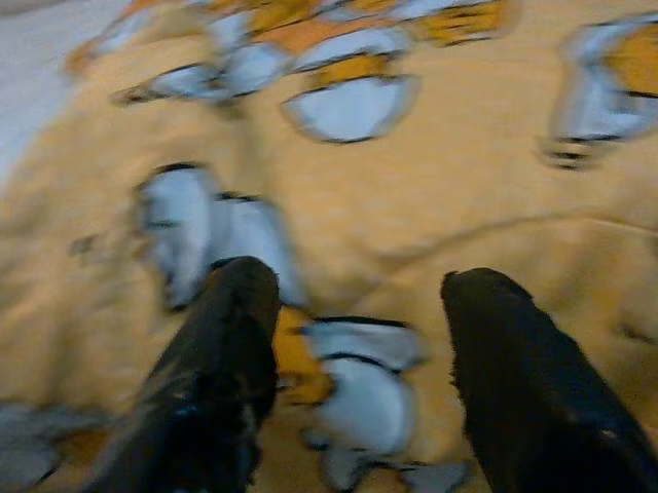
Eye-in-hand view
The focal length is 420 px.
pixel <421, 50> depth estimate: 0.472m
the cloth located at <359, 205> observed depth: 0.327m
